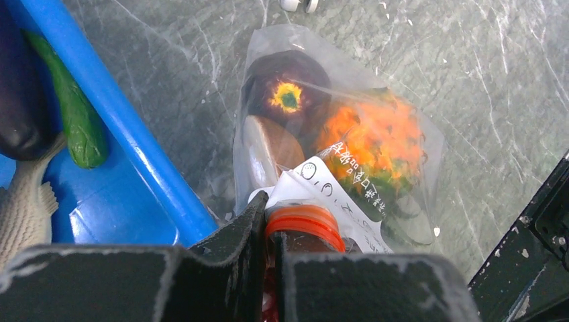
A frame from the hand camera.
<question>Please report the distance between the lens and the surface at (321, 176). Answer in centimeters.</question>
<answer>14.9 centimeters</answer>
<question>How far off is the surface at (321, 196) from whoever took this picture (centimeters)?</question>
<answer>14.4 centimeters</answer>
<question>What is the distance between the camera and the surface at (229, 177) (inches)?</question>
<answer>11.8 inches</answer>
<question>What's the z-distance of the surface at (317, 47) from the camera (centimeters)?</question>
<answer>33.3 centimeters</answer>
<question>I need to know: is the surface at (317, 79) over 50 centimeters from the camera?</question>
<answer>no</answer>
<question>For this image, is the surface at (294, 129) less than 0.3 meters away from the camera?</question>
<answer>yes</answer>
